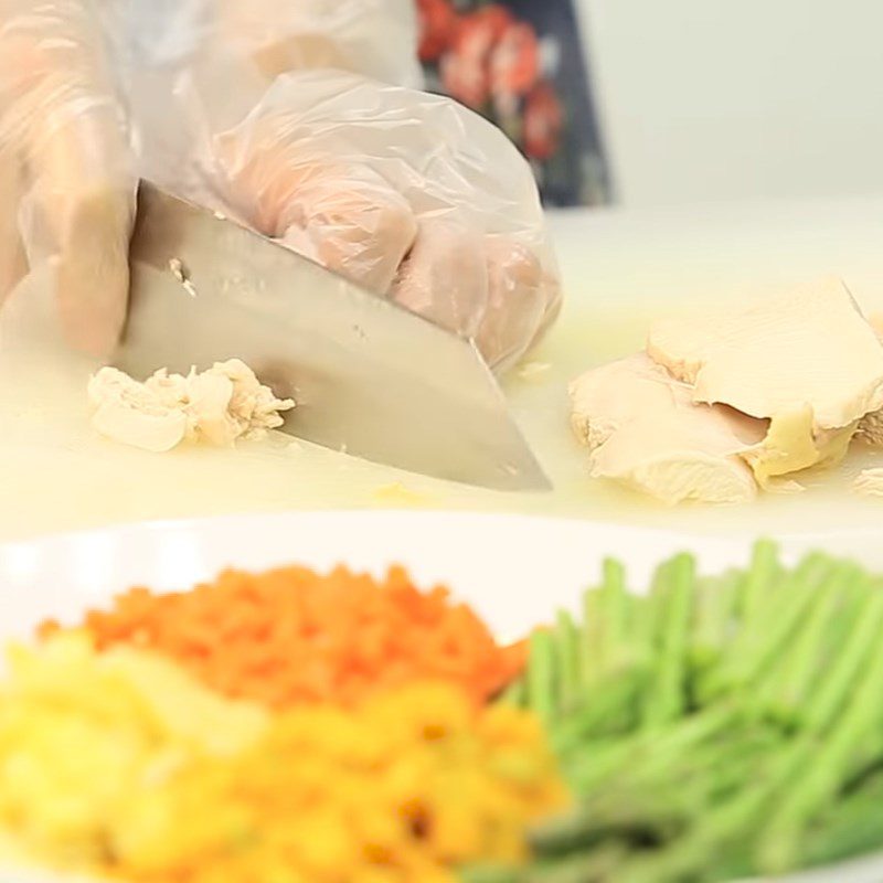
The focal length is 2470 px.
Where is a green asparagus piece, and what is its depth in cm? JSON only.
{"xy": [672, 644], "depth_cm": 55.1}
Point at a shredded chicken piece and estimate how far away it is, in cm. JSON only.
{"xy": [185, 407], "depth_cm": 80.8}
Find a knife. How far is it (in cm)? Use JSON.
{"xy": [317, 347], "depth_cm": 80.3}
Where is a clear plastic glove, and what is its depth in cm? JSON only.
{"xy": [394, 200], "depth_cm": 84.9}
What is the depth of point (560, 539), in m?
0.648
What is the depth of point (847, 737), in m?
0.532
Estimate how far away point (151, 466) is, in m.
0.798
